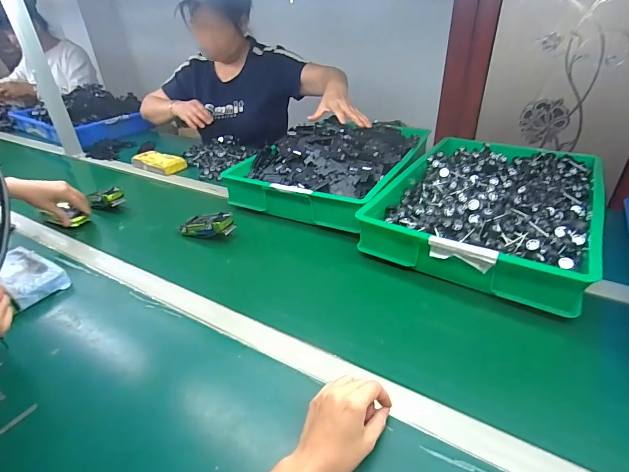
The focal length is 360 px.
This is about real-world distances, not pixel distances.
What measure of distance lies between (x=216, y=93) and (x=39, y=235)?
0.732 metres

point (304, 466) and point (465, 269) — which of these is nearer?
point (304, 466)

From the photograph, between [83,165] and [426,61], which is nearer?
[83,165]

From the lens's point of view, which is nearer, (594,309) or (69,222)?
(594,309)

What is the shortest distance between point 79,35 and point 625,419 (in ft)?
9.164

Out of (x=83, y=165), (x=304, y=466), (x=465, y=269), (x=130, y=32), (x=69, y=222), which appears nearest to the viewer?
(x=304, y=466)

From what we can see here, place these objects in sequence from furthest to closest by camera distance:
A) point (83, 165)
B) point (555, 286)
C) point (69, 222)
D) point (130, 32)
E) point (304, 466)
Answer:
point (130, 32) → point (83, 165) → point (69, 222) → point (555, 286) → point (304, 466)

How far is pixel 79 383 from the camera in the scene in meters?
0.464

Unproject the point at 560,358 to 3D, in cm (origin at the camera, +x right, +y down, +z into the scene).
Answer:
(32.9, 16.3, 47.8)

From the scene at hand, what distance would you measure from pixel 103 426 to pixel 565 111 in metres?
1.750

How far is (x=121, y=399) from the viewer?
17.65 inches

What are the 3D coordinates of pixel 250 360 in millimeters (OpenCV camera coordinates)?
(-86, 168, 482)

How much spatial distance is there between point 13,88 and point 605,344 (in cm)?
230.3

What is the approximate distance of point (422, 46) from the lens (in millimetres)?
1497

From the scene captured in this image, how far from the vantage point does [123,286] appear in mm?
631

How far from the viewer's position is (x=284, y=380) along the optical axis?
1.488ft

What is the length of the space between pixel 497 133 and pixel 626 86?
0.437 metres

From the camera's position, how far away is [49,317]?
1.864ft

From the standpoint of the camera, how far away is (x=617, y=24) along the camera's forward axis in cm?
122.0

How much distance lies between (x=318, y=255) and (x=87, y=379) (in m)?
0.408

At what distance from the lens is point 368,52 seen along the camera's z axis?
1589mm

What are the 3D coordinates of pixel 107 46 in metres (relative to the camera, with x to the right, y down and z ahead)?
(-1.256, -1.149, 2.171)

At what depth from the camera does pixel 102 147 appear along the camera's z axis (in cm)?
126.5
